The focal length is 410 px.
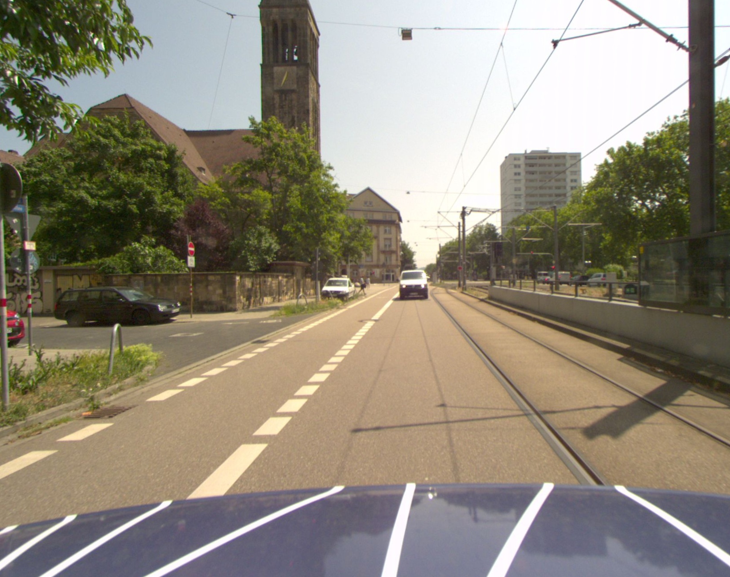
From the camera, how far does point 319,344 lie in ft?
35.4

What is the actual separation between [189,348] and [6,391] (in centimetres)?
497

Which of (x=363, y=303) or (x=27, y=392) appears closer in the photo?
(x=27, y=392)

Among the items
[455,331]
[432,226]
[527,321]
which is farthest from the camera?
[432,226]

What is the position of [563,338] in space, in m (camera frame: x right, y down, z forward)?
(5.01, 1.24, 9.70)

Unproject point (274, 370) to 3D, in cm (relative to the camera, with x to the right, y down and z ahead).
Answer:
(-165, 155, 802)

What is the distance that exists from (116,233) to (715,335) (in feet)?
86.4

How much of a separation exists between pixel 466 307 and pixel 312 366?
13.1 metres

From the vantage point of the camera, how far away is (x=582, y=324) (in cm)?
982

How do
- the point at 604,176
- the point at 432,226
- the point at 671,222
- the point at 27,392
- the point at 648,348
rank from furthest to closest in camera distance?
the point at 604,176 > the point at 671,222 > the point at 432,226 > the point at 648,348 > the point at 27,392

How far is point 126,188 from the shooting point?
24.4 m

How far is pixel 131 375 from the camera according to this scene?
7.63 m

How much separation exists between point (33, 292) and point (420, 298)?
2065cm

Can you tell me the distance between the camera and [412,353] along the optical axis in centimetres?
881

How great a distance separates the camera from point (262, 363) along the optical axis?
878 centimetres

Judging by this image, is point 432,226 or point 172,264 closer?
point 172,264

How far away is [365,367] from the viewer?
7.80 meters

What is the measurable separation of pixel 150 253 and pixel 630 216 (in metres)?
49.0

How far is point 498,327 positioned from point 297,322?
7.62 metres

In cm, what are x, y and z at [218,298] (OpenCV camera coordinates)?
(-666, 45, 2004)

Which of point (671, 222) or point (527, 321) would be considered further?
point (671, 222)

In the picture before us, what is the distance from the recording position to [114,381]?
721cm

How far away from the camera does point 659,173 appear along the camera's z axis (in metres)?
41.1
